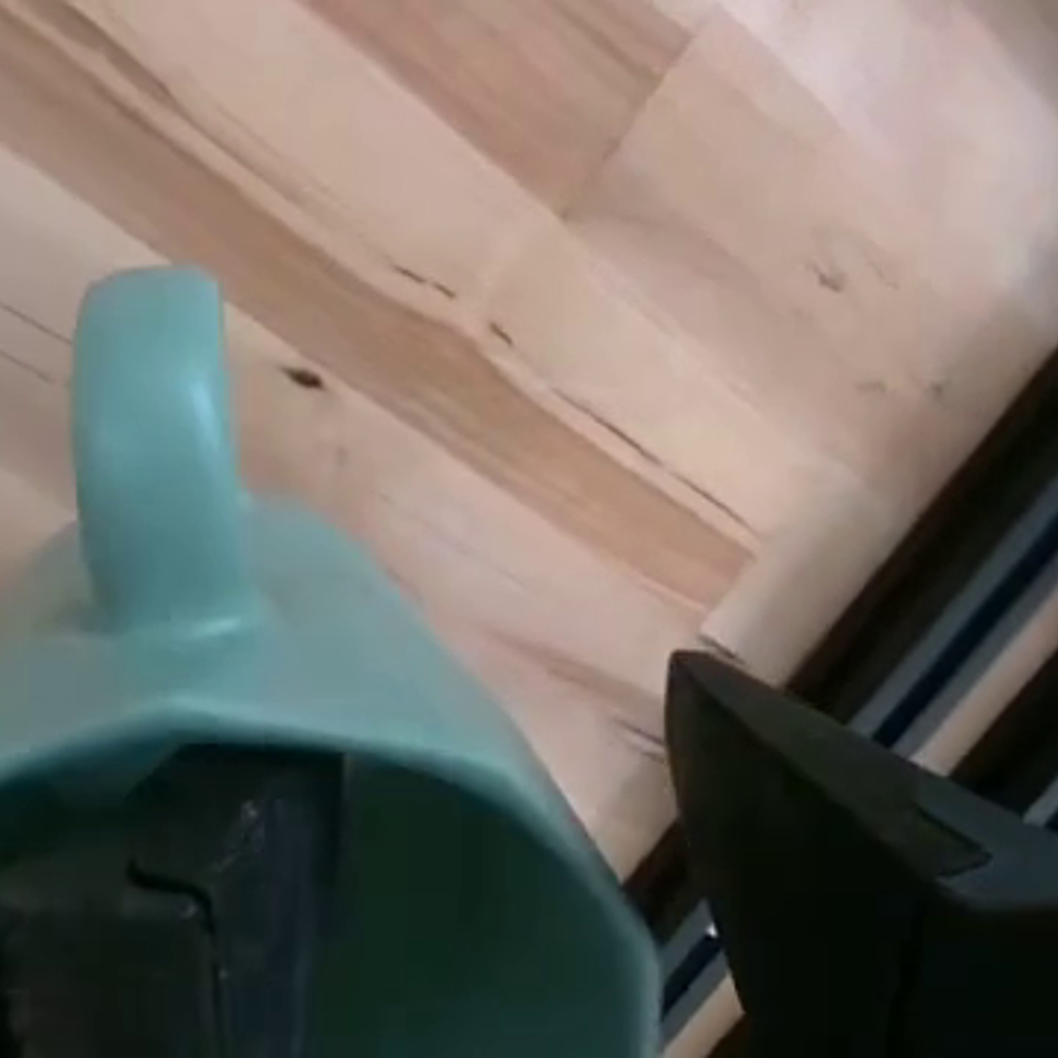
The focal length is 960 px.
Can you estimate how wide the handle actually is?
0.013 m
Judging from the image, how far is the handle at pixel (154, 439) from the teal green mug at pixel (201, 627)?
0.018 m
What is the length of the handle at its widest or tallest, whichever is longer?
0.033 m
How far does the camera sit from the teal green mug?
0.090 m
